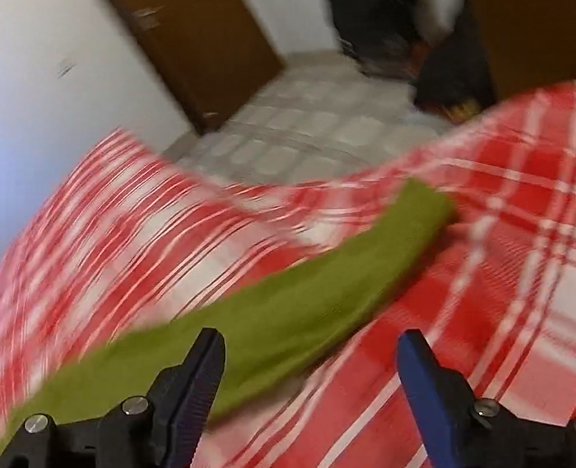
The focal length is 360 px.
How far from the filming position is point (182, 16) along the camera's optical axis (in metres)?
1.930

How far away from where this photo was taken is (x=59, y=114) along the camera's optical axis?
5.898 feet

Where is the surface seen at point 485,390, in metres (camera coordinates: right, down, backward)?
(0.111, 0.089, -0.168)

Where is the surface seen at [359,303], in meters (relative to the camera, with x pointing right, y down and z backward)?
(0.051, 0.050, -0.250)

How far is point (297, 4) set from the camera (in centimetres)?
201.3

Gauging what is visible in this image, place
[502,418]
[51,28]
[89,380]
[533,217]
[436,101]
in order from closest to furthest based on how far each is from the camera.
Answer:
[502,418]
[533,217]
[89,380]
[436,101]
[51,28]

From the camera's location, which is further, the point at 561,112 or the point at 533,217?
the point at 561,112

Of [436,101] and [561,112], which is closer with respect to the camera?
[561,112]

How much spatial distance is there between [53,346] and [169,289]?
0.262 meters

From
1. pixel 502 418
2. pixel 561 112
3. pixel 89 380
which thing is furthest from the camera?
pixel 89 380

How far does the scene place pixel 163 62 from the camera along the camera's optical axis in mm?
1981

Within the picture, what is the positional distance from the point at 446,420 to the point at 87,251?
65.8cm

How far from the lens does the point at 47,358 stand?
17.27 inches

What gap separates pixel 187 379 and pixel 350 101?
186.6 cm

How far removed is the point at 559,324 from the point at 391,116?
1484 mm

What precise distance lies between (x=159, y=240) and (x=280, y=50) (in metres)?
2.496

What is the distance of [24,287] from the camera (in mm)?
711

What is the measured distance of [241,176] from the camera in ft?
5.758

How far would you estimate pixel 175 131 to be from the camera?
7.549ft

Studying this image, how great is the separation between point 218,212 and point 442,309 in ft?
1.054

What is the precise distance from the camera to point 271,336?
0.271m

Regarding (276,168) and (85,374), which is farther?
(276,168)

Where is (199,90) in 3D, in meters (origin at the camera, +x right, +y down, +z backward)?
(-0.593, -0.946, -2.182)
